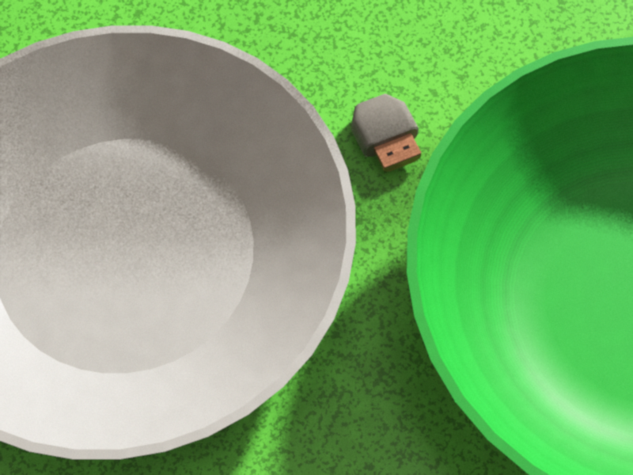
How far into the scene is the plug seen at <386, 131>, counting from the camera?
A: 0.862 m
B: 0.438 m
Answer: B
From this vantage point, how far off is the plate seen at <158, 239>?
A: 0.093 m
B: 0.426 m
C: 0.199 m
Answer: B
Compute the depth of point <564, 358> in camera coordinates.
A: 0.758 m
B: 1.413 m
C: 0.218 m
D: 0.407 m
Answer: D
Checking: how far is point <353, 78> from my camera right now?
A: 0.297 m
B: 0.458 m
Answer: B
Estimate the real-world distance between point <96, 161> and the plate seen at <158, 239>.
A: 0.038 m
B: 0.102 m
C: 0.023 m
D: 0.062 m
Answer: A
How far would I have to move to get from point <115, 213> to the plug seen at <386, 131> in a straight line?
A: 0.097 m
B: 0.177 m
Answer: A
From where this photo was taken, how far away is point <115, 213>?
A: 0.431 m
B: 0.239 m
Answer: A
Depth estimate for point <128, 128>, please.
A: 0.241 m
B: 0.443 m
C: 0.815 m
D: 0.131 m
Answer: B
